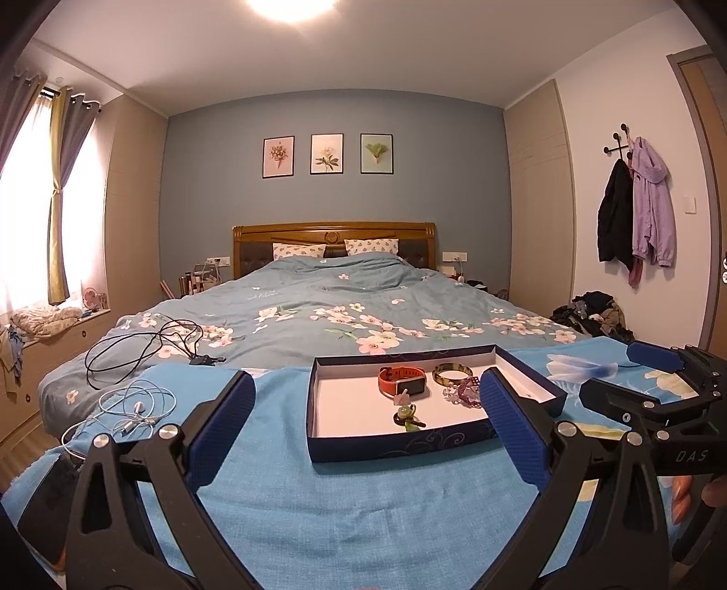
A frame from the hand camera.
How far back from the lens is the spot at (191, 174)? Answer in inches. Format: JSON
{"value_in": 86.5}

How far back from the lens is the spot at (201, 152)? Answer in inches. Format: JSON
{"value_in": 85.2}

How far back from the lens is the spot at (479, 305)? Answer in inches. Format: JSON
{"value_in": 47.1}

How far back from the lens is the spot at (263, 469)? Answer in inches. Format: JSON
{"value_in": 8.1}

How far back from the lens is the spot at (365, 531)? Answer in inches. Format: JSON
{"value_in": 5.8}

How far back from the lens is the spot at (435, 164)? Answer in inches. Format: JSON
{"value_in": 93.2}

